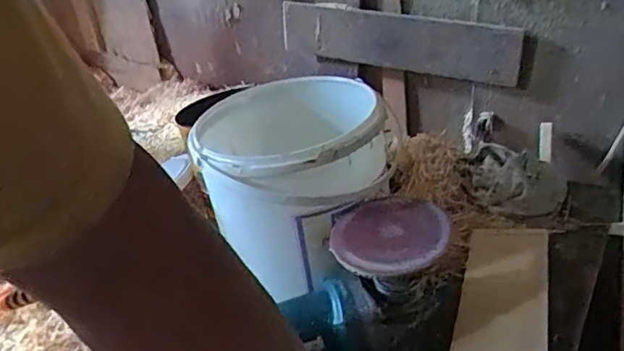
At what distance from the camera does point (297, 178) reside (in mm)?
439

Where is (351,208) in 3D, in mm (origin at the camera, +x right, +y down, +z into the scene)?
(34, 28, 479)

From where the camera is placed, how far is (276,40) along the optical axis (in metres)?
1.290

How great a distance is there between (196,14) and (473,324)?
3.941 feet

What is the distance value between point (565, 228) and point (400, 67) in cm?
52.1

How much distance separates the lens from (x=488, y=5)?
2.874ft

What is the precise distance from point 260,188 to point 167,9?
1.205 m

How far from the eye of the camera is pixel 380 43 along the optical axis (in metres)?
1.029

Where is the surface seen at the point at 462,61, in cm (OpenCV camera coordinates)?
(25.7, -19.4, 94.7)

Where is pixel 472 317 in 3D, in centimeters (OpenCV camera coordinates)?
(14.3, 12.6, 49.5)

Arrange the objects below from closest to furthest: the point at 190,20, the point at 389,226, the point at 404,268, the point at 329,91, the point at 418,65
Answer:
1. the point at 404,268
2. the point at 389,226
3. the point at 329,91
4. the point at 418,65
5. the point at 190,20

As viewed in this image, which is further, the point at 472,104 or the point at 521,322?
the point at 472,104

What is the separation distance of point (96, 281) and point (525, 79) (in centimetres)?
82.3

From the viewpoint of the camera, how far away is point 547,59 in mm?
879

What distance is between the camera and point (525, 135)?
99.6 cm

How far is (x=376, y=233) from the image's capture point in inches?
17.65

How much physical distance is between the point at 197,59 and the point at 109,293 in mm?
1287

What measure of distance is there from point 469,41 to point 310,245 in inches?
22.65

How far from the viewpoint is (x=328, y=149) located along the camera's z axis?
45.0cm

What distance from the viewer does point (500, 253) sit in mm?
551

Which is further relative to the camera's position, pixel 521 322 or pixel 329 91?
pixel 329 91

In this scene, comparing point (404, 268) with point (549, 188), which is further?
point (549, 188)

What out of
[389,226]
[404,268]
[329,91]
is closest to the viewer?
[404,268]
